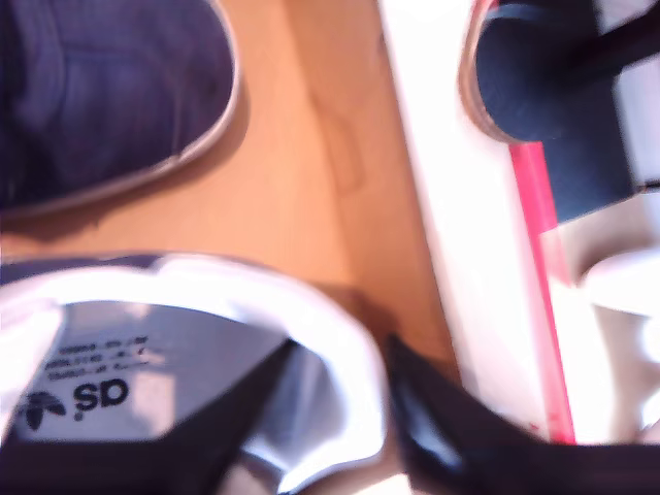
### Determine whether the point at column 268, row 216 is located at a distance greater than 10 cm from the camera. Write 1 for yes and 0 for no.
1

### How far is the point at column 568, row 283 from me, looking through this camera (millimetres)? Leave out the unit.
309

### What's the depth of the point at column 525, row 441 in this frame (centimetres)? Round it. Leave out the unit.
8

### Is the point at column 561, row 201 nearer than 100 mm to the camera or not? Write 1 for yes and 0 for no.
0

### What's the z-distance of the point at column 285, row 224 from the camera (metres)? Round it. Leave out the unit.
0.21

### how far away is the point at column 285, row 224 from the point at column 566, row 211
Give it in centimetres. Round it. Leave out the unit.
20

